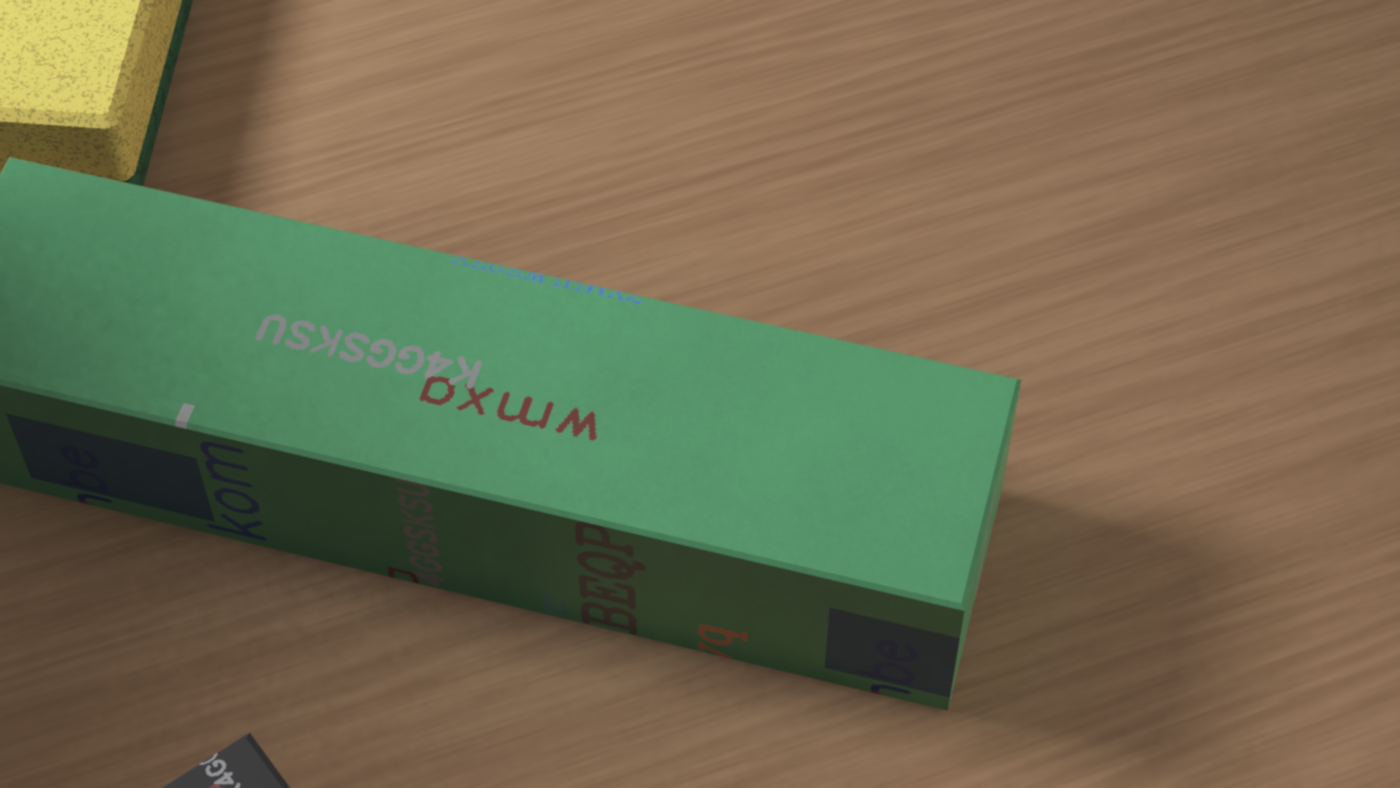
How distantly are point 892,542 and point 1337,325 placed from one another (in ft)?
0.41

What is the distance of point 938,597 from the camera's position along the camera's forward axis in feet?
1.44

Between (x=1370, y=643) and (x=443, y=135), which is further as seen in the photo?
(x=443, y=135)

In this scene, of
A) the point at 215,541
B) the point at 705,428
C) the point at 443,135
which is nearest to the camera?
the point at 705,428

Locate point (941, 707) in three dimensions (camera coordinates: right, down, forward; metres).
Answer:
(0.043, 0.056, 0.468)

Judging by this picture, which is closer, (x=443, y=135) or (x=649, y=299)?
(x=649, y=299)

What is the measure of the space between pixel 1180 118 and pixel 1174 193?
0.02 metres

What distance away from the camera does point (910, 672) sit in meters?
0.46

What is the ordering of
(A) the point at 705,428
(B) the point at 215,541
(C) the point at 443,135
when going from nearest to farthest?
(A) the point at 705,428 → (B) the point at 215,541 → (C) the point at 443,135

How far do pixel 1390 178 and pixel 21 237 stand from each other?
0.27 metres

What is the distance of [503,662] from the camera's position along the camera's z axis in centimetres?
47.5

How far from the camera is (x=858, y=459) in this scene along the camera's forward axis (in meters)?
0.45

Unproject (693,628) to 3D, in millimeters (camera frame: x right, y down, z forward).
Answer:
(-1, 42, 469)

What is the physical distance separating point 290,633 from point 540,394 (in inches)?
2.60

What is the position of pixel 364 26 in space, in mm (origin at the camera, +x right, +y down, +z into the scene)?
(-72, -79, 562)

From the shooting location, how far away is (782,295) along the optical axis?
521 millimetres

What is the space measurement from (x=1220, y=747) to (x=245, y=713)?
174 mm

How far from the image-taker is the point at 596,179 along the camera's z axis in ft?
1.76

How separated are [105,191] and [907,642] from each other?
0.17 meters

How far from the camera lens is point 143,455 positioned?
47.1cm

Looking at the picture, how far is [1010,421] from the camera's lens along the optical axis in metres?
0.46

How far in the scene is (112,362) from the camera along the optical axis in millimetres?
466
